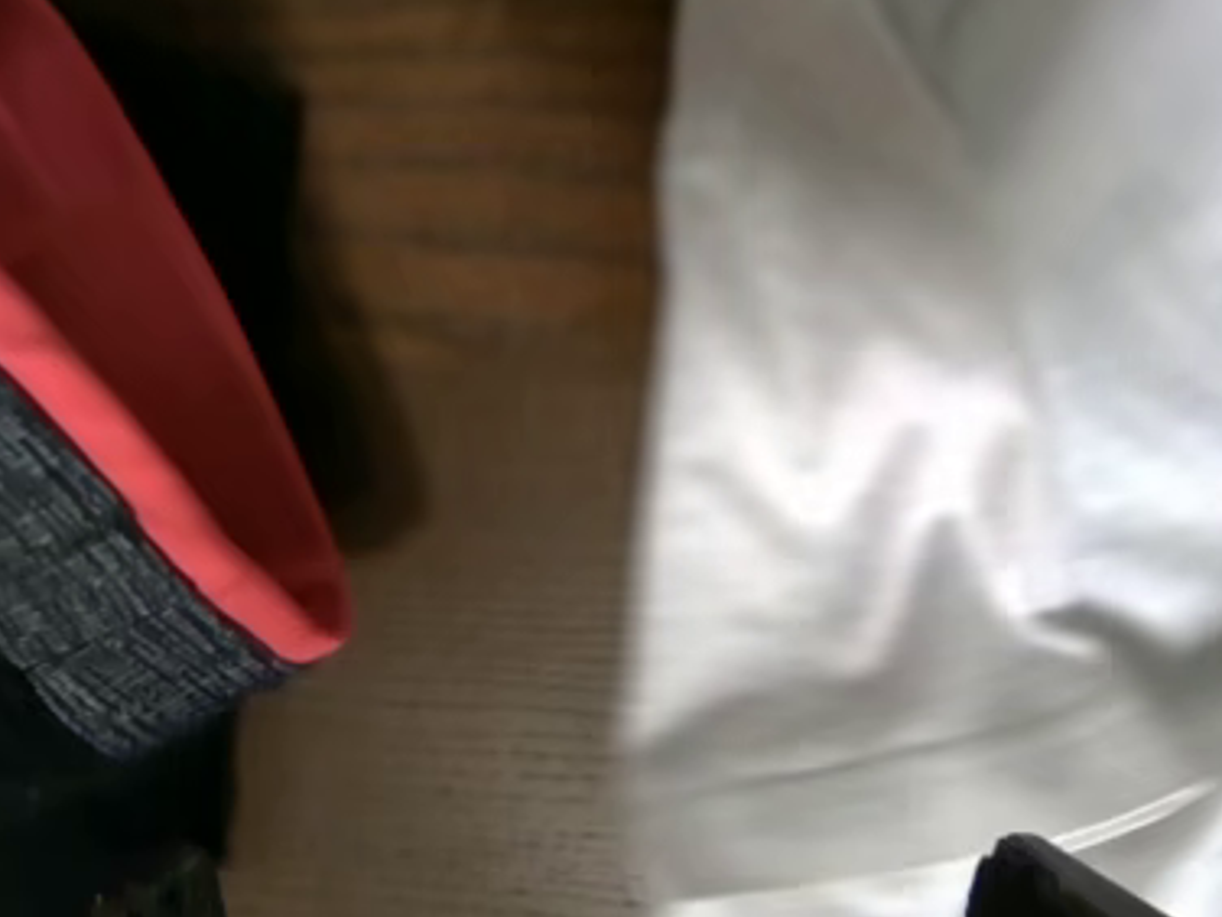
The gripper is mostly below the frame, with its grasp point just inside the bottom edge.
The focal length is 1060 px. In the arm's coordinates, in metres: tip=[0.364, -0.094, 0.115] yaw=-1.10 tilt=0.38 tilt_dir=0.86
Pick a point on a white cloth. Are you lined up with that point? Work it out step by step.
White cloth: pixel (1135, 515)
Where the gripper would land: (685, 621)
Offset right in the image ~ 0.086 m
Offset up in the image ~ 0.025 m
Image right, in the arm's axes = (cos(yaw), sin(yaw)) = (cos(-1.10), sin(-1.10)) = (0.454, -0.891)
Image up, in the arm's axes = (-sin(yaw), cos(yaw)) = (0.891, 0.454)
Move = offset right * image right + offset up * image up = 0.086 * (0.454, -0.891) + 0.025 * (0.891, 0.454) = (0.061, -0.065) m
Goal = tip + move = (0.364, -0.094) + (0.061, -0.065) = (0.425, -0.159) m
Length of the move = sqrt(0.061**2 + (-0.065)**2) = 0.089 m
Lined up (within 0.02 m)? 0.089 >= 0.02, so no
